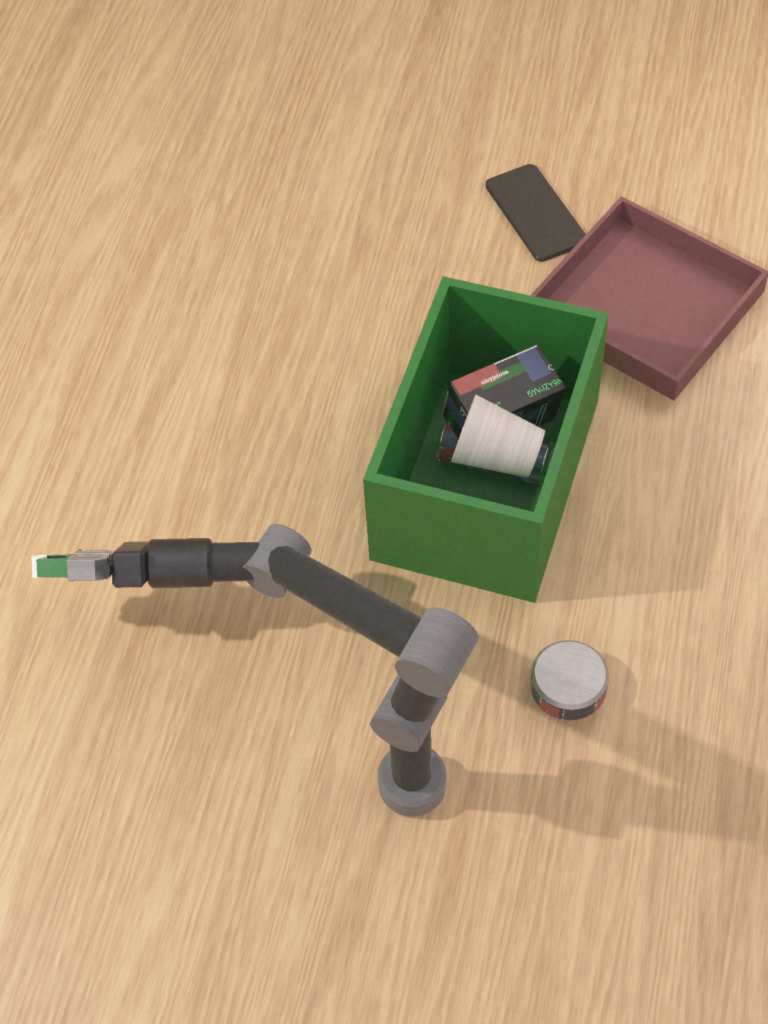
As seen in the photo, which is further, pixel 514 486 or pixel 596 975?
pixel 514 486

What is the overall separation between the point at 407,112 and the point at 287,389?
506 mm

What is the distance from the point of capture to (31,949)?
67.87 inches

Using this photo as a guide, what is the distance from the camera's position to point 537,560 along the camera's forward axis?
184.6cm

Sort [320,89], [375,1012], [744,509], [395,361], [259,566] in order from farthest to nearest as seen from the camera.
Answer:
1. [320,89]
2. [395,361]
3. [744,509]
4. [259,566]
5. [375,1012]

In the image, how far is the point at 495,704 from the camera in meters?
1.856

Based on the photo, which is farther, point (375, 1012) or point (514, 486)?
point (514, 486)

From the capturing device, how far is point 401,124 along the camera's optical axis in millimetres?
2347

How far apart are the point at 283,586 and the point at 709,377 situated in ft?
2.123

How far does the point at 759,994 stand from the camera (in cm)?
167.3

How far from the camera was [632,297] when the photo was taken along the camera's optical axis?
216.0 cm

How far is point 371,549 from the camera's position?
194.0 centimetres

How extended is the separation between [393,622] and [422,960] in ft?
1.257

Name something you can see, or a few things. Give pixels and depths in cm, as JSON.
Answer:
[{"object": "tray", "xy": [656, 293], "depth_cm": 216.2}, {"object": "phone", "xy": [535, 212], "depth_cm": 223.8}]

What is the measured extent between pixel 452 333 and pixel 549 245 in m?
0.254

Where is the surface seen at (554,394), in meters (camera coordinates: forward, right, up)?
(1.944, 0.197, 0.136)

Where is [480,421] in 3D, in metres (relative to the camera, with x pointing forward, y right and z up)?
(1.840, 0.106, 0.099)

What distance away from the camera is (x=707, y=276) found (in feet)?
7.134
